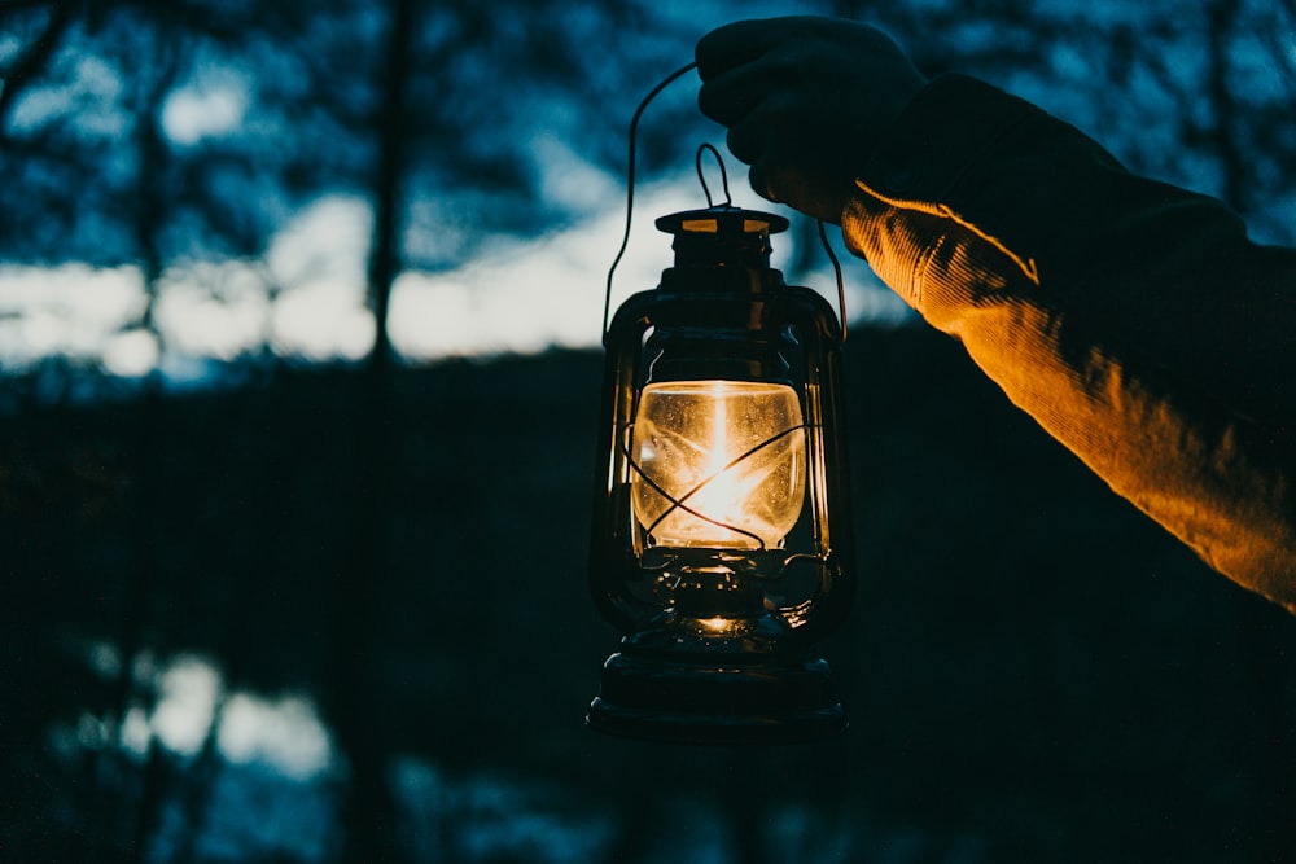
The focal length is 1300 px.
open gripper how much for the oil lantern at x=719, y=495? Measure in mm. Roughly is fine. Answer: 115 millimeters.
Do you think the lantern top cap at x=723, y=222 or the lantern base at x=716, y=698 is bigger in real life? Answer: The lantern base.
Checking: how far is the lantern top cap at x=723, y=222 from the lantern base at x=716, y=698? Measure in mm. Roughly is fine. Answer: 211 millimeters.
